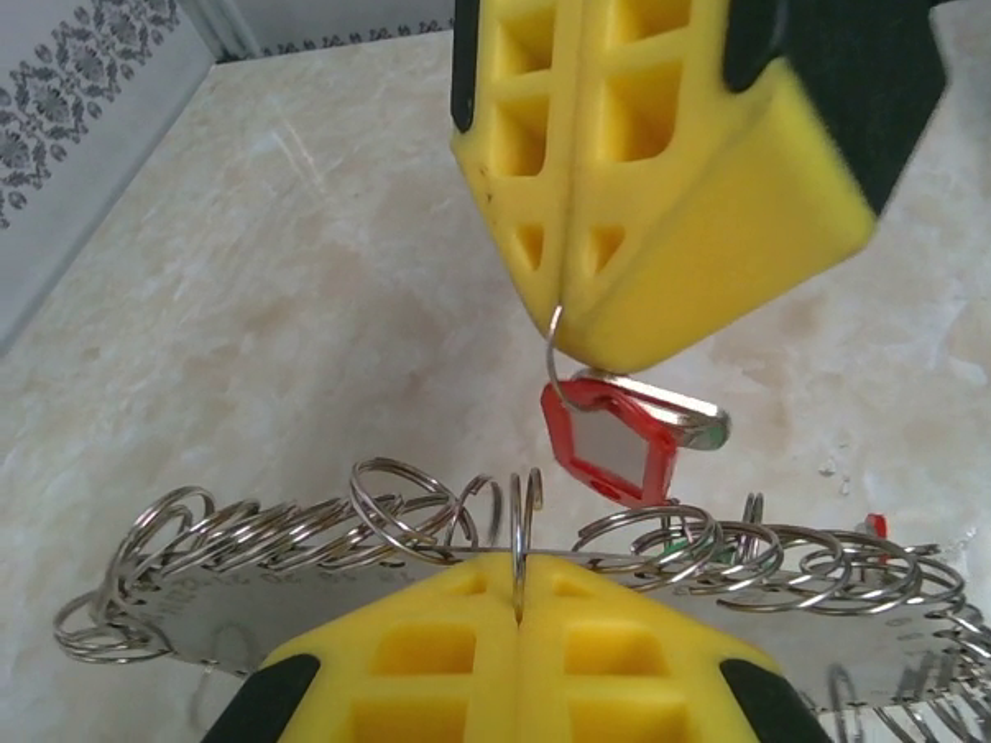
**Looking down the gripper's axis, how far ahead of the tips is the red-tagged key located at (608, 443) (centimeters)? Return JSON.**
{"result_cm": 1.5}

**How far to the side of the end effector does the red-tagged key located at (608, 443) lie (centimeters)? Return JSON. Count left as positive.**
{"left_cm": -1.4}

